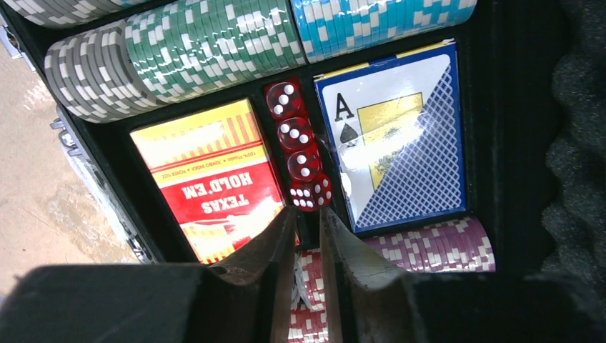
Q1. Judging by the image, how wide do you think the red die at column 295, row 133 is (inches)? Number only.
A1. 0.7

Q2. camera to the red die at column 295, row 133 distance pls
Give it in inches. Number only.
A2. 6.2

